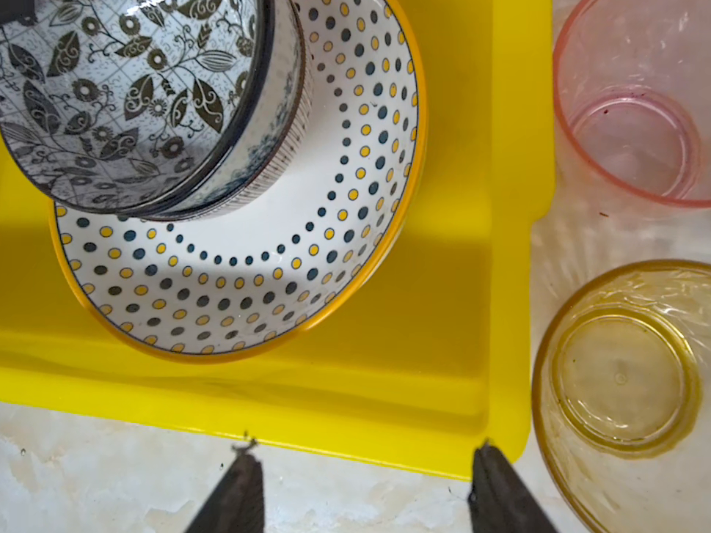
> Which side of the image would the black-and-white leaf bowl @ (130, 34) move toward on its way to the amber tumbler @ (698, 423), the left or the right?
right
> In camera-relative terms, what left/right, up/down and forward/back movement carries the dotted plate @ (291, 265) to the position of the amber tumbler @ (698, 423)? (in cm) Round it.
right: 18, down: 6, back: 4
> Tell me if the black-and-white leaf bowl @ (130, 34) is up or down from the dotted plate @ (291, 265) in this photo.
up
